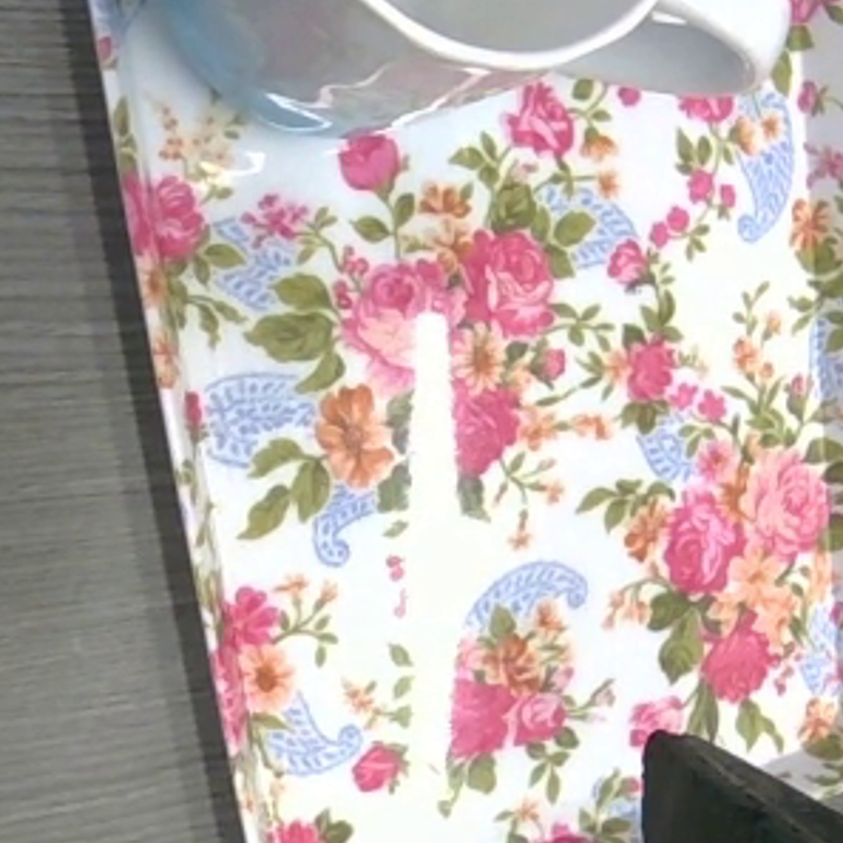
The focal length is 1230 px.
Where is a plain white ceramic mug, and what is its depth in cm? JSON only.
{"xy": [361, 18], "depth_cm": 20.8}
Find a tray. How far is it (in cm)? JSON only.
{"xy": [552, 600], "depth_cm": 34.1}
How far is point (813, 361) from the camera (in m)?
0.364
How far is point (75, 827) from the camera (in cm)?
30.3
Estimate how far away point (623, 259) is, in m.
0.330
